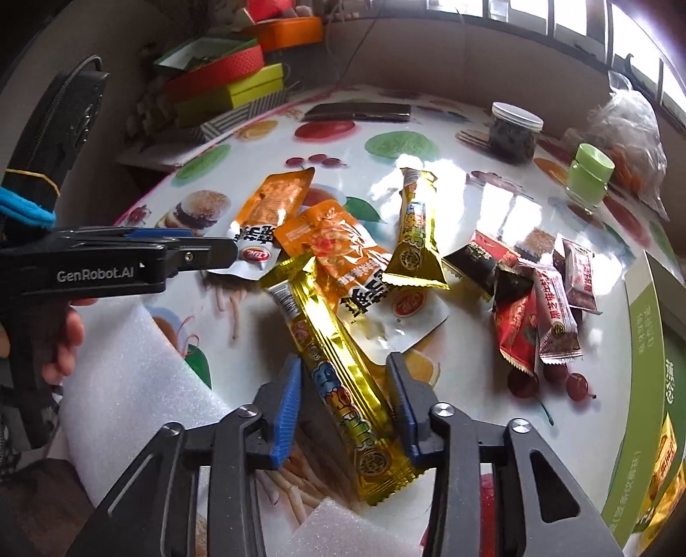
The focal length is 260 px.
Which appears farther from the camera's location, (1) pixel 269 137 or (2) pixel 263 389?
(1) pixel 269 137

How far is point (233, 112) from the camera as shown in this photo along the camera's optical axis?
378 millimetres

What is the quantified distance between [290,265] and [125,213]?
1.048ft

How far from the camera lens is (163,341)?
143 mm

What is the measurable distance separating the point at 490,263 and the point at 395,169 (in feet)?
0.472

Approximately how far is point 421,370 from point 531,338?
0.062m

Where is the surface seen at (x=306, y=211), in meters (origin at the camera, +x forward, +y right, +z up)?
(0.187, -0.026, 0.059)

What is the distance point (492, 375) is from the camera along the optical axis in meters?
0.116

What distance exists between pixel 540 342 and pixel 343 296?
0.371 ft

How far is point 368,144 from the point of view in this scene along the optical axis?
26.8 centimetres

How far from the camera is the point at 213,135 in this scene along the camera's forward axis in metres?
0.374

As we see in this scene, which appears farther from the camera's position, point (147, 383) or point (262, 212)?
point (262, 212)

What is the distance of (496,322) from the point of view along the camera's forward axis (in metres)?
0.121

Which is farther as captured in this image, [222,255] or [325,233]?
[325,233]

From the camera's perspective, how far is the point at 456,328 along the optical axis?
13.4 cm

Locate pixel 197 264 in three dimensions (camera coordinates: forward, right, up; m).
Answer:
(0.125, -0.078, 0.015)

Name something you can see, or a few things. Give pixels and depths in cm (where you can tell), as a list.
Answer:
- long gold packet [339,364]: 10.8 cm
- green-walled box [642,364]

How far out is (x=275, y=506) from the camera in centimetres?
9.0
